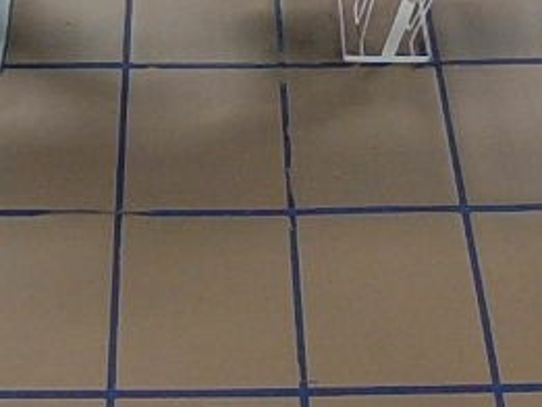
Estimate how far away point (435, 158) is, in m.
1.096
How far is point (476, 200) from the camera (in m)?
1.066
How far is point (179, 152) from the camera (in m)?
1.108
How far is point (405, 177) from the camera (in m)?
1.083
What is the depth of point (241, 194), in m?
1.073
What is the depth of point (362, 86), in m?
1.155
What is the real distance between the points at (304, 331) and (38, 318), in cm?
34.2
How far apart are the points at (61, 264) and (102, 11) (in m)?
0.418
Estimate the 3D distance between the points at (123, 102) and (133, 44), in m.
0.104
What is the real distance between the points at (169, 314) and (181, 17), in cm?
47.0
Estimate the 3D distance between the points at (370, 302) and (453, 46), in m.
0.430
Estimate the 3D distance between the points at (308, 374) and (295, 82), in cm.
42.5
